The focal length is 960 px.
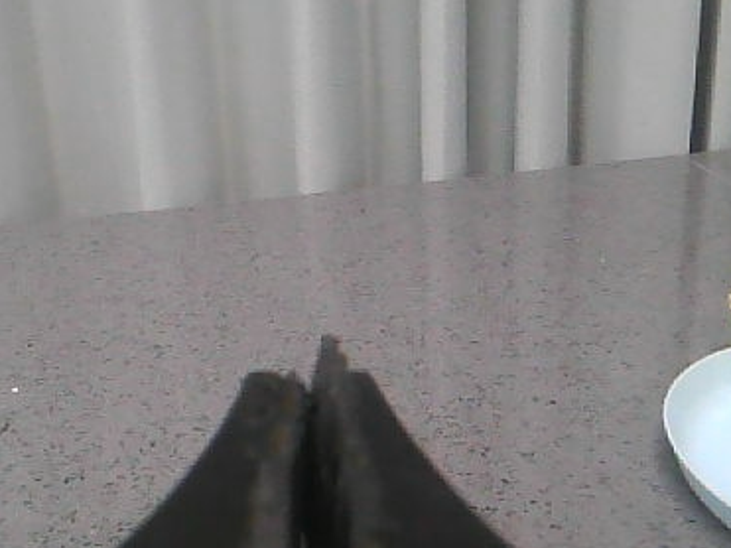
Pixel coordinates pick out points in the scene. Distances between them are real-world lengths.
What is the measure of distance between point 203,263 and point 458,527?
61.1 centimetres

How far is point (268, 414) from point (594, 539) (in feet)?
1.070

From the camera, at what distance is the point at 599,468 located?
17.54 inches

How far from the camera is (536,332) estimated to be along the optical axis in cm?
57.0

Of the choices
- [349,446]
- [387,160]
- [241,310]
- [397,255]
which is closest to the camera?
[349,446]

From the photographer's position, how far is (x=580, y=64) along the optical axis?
85.4cm

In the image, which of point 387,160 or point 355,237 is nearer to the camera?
point 355,237

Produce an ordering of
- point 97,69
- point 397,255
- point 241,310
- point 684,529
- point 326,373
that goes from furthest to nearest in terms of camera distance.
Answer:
point 97,69 > point 397,255 > point 241,310 > point 684,529 > point 326,373

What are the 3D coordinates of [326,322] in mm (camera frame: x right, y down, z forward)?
(-24, 29, 591)

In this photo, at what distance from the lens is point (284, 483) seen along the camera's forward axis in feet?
0.302

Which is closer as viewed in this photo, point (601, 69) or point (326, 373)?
point (326, 373)

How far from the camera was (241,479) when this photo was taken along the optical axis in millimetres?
92

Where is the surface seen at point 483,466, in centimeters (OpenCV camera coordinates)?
(5.3, 8.7, 45.0)

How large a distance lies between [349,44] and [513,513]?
47.3 cm

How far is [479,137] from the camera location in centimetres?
85.6

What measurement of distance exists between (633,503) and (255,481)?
0.362 m

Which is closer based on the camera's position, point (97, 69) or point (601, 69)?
point (97, 69)

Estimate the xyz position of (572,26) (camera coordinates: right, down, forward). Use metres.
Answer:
(0.176, -0.211, 0.826)

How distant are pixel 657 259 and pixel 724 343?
0.119 meters

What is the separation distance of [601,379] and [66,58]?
489mm

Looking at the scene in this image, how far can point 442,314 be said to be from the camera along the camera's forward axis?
0.593 meters

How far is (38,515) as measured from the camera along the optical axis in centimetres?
42.7

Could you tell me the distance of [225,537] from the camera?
8.0 centimetres
